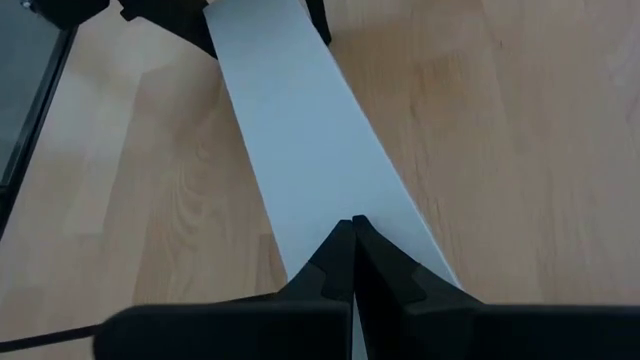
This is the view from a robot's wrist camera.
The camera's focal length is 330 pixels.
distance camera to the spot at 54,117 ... 0.260 meters
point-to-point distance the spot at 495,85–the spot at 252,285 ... 0.146 meters
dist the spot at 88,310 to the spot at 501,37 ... 0.267 meters
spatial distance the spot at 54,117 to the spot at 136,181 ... 0.124 meters
